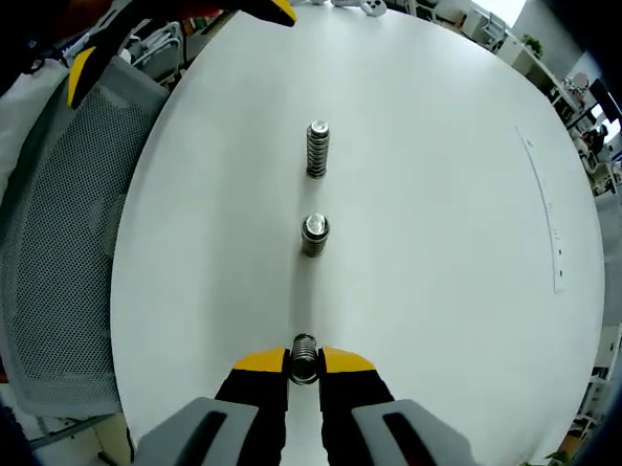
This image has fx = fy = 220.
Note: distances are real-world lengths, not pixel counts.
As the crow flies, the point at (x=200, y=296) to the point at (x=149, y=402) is 14.2 cm.
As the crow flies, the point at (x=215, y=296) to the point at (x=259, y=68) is 28.1 cm.
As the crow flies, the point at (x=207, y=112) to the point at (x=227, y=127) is 4.3 cm.
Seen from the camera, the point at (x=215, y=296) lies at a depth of 15.8 cm.
